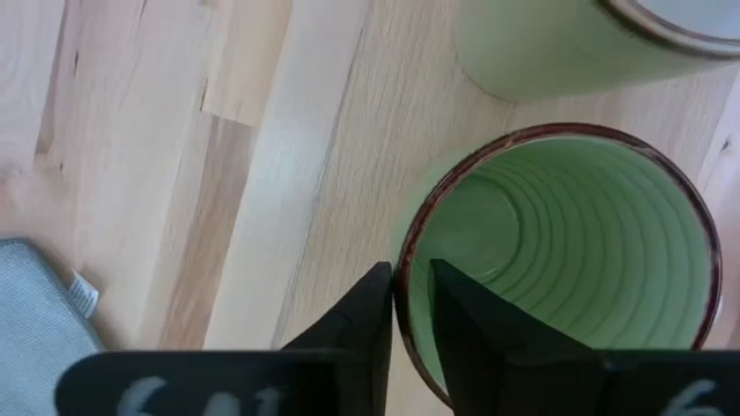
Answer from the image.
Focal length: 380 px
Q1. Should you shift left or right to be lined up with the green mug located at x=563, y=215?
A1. Right

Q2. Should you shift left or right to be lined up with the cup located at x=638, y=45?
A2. Right

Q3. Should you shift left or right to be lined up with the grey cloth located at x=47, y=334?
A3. Left

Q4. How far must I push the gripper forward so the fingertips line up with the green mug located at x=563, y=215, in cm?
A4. 5.0 cm

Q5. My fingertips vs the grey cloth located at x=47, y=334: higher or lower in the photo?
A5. Higher

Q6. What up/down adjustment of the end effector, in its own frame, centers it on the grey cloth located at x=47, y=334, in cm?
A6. Down by 9.9 cm

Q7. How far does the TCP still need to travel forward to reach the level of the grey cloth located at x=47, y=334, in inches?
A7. 3.9 in

